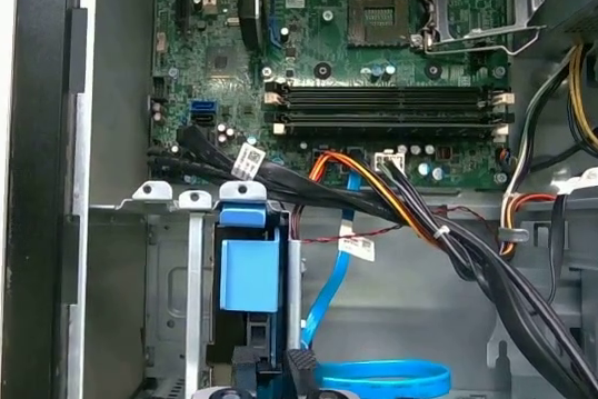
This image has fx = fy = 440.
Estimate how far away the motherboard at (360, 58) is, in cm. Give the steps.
Physical size ≈ 24.2 cm
Endpoints: (153, 58), (507, 58)
Size in pixels = 507 - 153 = 354 px
Distance = focal length * physical size / size in pixels = 440 * 24.2 / 354 = 30.1 cm
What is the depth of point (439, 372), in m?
0.174
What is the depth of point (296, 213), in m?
0.250
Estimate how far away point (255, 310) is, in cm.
16.2
